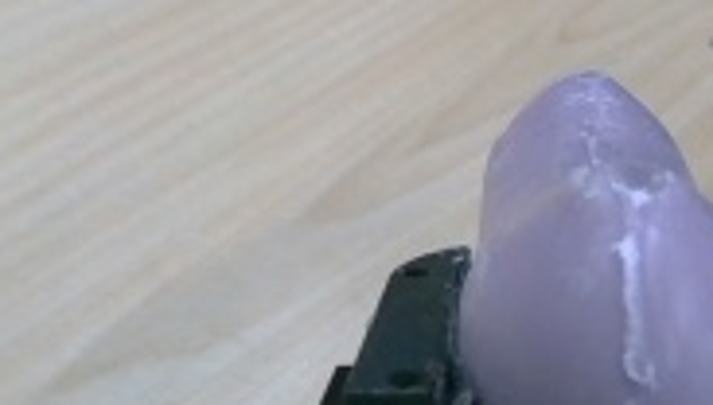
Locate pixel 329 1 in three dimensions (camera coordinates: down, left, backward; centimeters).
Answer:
(-7.8, 0.9, -34.6)

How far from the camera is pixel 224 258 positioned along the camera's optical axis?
262 mm

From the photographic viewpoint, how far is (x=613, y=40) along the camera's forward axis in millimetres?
364

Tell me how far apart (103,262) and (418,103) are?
0.409 feet

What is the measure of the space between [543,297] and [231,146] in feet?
0.744

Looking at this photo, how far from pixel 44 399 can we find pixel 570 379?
0.188 metres

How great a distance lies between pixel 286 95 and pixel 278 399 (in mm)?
117

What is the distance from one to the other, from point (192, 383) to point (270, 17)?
0.506 ft

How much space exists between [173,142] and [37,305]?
2.72 inches

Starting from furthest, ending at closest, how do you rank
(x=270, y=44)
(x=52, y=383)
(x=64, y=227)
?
(x=270, y=44)
(x=64, y=227)
(x=52, y=383)

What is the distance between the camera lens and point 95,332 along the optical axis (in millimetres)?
241

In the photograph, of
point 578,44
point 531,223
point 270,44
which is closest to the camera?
point 531,223

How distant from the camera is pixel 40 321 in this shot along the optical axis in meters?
0.242

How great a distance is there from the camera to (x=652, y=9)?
0.385 metres

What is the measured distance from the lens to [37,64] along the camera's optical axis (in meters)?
0.301

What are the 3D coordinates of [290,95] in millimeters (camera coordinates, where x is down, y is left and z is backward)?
(-37, 21, -310)

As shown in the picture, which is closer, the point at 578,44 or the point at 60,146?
the point at 60,146

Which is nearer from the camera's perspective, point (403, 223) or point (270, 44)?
point (403, 223)

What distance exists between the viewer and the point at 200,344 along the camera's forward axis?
243mm

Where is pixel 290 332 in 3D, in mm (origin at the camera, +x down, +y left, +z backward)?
(38, 18, -249)

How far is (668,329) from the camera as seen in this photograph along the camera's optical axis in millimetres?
66

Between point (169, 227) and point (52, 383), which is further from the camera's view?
point (169, 227)

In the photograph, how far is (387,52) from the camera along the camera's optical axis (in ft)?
1.094
